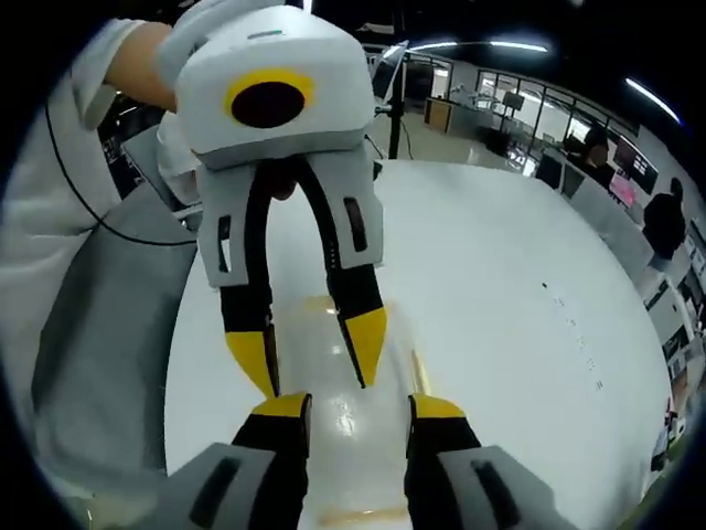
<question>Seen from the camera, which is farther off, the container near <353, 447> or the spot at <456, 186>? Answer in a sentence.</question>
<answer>I'd go with the spot at <456, 186>.</answer>
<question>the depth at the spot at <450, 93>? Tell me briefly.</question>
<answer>3.390 m from the camera.</answer>
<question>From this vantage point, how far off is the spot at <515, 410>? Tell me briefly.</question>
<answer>Estimated at 0.189 m.</answer>
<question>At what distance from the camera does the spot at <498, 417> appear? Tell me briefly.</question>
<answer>Close to 0.187 m.</answer>
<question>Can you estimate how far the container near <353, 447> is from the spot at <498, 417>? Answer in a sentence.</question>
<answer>That's roughly 0.159 m.</answer>
